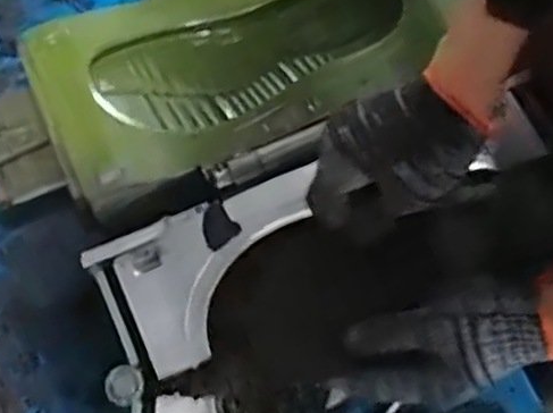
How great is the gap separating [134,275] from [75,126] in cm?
14.0

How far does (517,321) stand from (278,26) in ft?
1.099

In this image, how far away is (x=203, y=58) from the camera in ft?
2.201

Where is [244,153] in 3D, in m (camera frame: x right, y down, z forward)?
(-0.026, -0.042, 0.613)

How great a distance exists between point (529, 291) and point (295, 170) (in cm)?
19.5

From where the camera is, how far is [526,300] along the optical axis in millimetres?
491

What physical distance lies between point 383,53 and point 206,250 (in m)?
0.226

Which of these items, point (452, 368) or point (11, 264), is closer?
point (452, 368)

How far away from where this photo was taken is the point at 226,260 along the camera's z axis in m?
0.581

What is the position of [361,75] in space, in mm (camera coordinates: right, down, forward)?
(71, -110, 644)

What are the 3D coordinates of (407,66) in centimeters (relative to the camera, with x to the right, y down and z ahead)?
(10.8, -11.6, 64.2)

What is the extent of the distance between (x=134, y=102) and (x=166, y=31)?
7.1 centimetres

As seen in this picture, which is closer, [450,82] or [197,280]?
[450,82]

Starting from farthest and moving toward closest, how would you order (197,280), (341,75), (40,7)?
(40,7) > (341,75) > (197,280)

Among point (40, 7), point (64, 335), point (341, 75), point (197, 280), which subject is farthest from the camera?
point (40, 7)

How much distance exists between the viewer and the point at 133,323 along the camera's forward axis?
576mm

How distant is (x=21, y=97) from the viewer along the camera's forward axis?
0.632 metres

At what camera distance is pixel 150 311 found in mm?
578

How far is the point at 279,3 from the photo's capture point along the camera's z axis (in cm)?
68.1

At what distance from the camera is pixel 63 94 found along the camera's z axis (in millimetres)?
630

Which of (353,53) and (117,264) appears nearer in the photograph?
(117,264)

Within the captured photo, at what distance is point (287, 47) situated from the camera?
0.680 metres

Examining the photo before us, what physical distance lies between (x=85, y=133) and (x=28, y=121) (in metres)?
0.047
